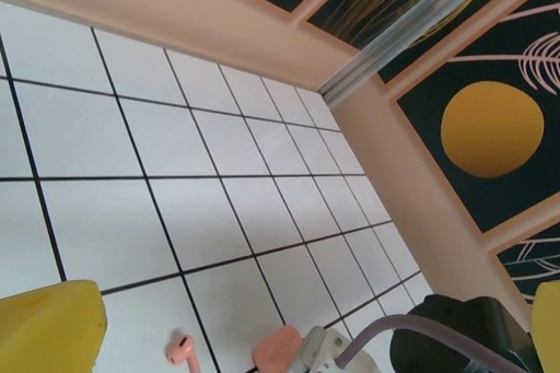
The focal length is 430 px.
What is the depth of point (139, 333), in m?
0.325
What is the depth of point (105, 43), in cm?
48.8
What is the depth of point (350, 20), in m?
0.781
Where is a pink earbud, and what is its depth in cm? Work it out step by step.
Position in the image: (181, 352)
Edge pixels: (169, 359), (194, 354)
Size in pixels = sqrt((194 - 169)**2 + (359 - 354)**2) = 25 px
Real size ~ 1.9 cm
Depth = focal length * real size / size in pixels = 430 * 1.9 / 25 = 32.7 cm
